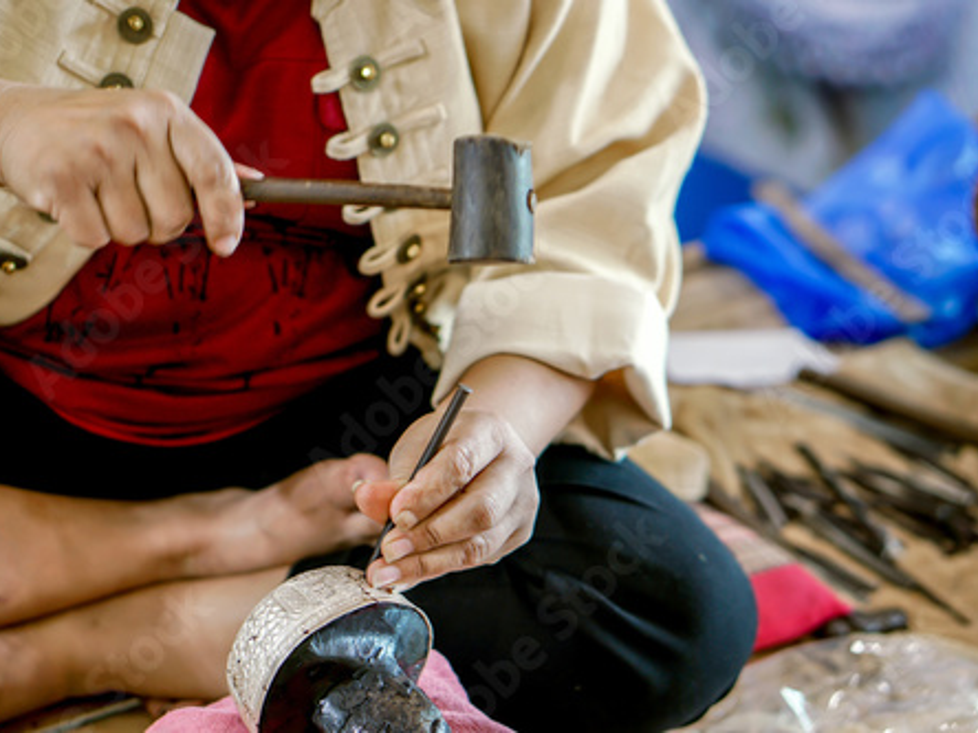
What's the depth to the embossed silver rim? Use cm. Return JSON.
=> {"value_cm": 84.3}
